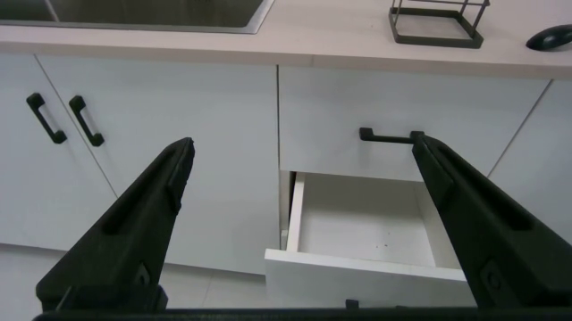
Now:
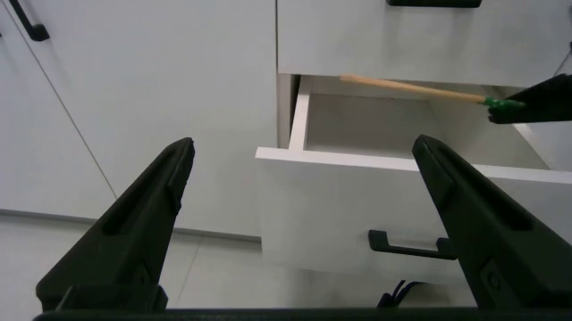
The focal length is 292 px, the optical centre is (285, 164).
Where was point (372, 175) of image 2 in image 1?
[343, 276]
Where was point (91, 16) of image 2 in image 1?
[138, 131]
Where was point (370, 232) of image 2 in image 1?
[344, 303]
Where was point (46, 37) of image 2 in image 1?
[102, 141]
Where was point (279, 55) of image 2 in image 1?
[280, 162]
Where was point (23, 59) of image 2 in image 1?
[81, 152]
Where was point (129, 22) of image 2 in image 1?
[167, 136]
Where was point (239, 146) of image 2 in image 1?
[248, 215]
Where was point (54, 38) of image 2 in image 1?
[107, 142]
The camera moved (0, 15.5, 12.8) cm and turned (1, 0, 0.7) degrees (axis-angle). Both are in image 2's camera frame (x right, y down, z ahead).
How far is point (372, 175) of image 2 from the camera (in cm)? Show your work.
Match in image 1: (343, 276)
Lens distortion: small
With the camera's turn undone = (343, 276) rotated by (-1, 0, -0.7) degrees = (345, 281)
Shift in y = 281 - 175 = 106 px
Pixels from centre = 281 - 164 = 117 px
Depth = (focal length * move down - pixels from centre * move ahead) / shift = (292 * 15.5 - 117 * 12.8) / 106 = (4526 - 1497.6) / 106 = 3028.4 / 106 = 28.6 cm
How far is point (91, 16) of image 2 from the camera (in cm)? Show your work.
Match in image 1: (138, 131)
Lens distortion: small
With the camera's turn undone = (138, 131) rotated by (-1, 0, -0.7) degrees = (138, 138)
Shift in y = 138 - 16 = 122 px
Pixels from centre = 138 - 164 = -26 px
Depth = (focal length * move down - pixels from centre * move ahead) / shift = (292 * 15.5 - (-26) * 12.8) / 122 = (4526 - (-332.8)) / 122 = 4858.8 / 122 = 39.8 cm
